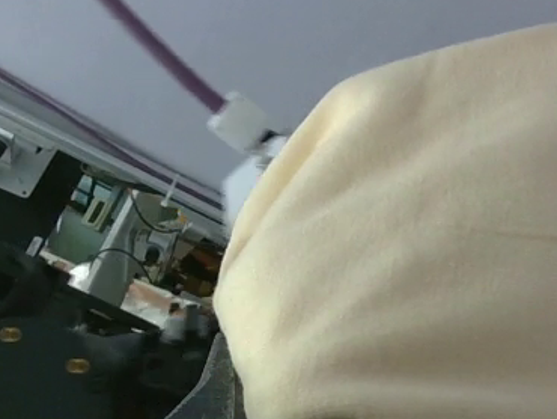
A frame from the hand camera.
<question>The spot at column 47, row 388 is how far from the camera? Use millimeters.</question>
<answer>172 mm</answer>
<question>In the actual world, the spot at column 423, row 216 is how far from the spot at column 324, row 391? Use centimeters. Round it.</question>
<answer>4 cm</answer>
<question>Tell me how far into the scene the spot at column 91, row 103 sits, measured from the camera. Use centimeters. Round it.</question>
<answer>70 cm</answer>
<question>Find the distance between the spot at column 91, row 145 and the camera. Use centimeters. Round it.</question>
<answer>73 cm</answer>
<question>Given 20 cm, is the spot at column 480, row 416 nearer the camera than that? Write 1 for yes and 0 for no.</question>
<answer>1</answer>
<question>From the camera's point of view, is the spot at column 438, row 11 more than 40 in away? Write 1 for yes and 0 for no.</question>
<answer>0</answer>
